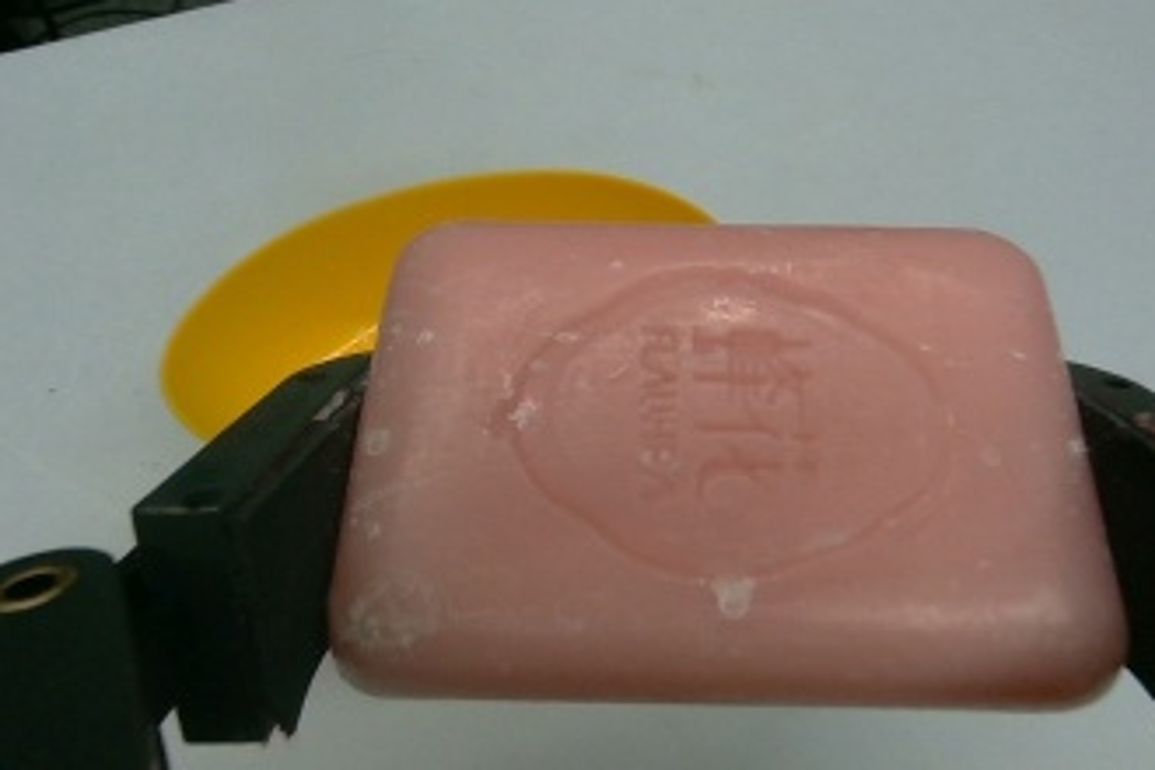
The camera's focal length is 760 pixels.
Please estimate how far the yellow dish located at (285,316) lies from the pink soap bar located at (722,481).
14.4 centimetres
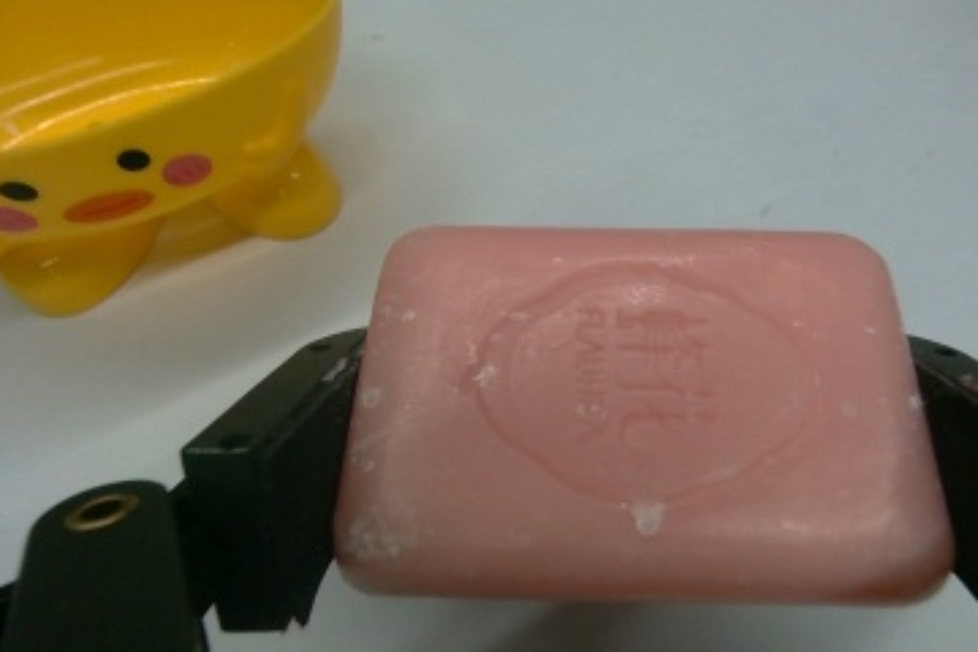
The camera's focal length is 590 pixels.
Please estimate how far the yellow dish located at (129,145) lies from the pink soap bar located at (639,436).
11.5 centimetres
